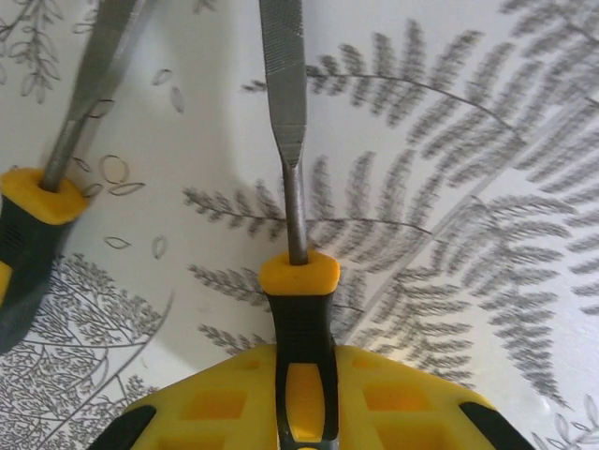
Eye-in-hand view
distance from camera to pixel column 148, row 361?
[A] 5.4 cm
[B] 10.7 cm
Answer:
B
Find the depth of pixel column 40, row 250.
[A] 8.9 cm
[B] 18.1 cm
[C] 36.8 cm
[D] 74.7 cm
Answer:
A
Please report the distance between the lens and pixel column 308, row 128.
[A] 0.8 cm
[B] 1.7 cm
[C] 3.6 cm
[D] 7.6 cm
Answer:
D
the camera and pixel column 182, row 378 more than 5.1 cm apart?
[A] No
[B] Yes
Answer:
B
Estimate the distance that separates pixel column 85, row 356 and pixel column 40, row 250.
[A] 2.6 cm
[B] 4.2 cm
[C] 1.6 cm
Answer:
B
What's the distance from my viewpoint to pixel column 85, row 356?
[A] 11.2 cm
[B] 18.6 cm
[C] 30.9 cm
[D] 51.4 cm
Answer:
A
